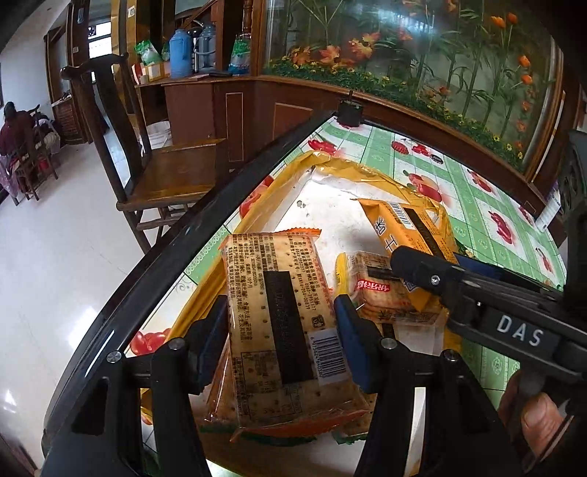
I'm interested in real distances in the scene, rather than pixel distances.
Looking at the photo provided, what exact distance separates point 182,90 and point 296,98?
693 millimetres

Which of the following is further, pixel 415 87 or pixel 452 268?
pixel 415 87

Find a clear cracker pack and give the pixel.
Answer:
(283, 316)

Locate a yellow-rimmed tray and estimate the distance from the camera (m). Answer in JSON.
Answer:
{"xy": [371, 173], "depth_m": 0.243}

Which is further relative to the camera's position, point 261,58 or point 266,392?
point 261,58

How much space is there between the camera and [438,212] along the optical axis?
0.219 m

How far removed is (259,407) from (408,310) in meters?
0.117

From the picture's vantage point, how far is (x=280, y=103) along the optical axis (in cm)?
111.1

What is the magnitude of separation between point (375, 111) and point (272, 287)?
3.885 ft

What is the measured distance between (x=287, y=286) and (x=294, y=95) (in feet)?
4.081

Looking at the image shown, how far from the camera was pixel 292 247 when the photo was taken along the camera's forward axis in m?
0.131

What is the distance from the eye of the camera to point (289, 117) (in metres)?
1.153

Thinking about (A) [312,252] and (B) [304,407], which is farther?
(A) [312,252]

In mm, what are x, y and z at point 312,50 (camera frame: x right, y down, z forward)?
(159, -1003, 877)

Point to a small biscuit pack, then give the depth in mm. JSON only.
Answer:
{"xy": [382, 290], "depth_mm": 146}

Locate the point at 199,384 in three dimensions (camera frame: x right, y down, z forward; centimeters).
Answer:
(-2.9, 5.0, 6.3)

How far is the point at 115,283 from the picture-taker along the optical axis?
917mm

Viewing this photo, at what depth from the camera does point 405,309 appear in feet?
0.446

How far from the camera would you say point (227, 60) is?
1.013 metres

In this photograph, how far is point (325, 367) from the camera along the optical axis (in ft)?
0.292
